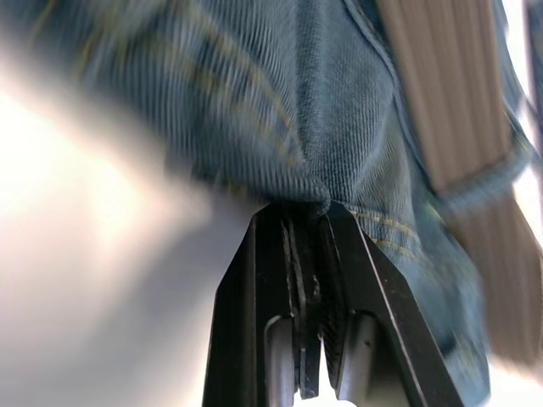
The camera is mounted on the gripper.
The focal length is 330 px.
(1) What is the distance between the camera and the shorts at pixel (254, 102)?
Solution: 7.1 cm
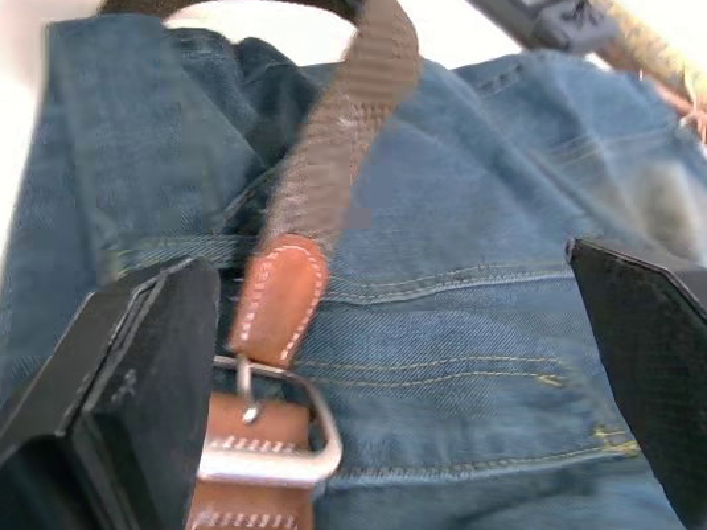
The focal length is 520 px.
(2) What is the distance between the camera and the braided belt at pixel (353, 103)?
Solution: 14.8 cm
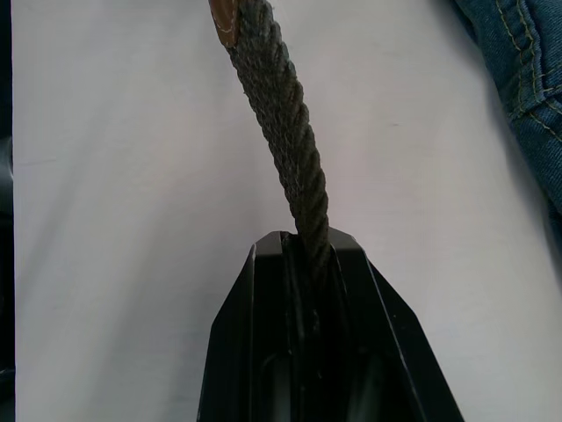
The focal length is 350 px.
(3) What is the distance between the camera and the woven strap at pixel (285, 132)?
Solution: 7.2 cm
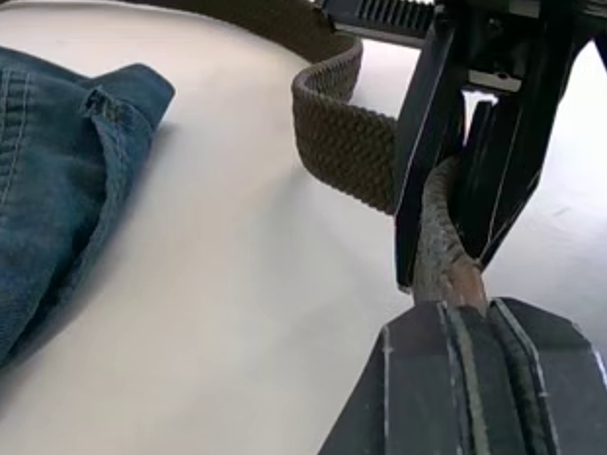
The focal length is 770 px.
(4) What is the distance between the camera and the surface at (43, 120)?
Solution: 31.1 cm
